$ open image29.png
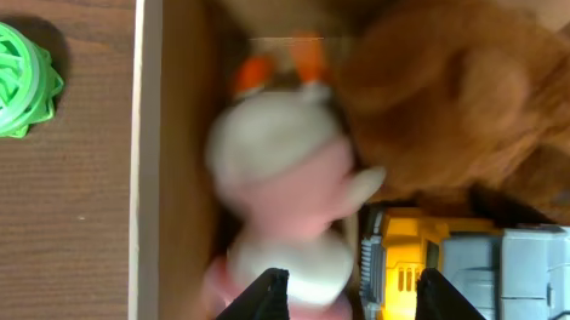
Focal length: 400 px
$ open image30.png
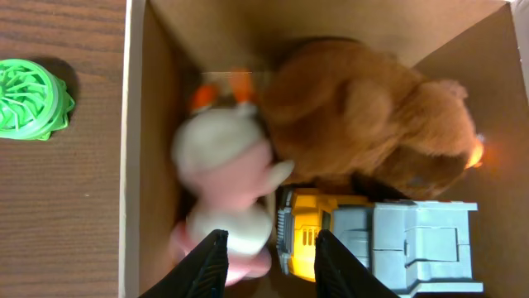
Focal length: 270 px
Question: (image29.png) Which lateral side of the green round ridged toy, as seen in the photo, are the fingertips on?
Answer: Right

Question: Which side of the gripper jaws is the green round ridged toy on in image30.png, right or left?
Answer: Left

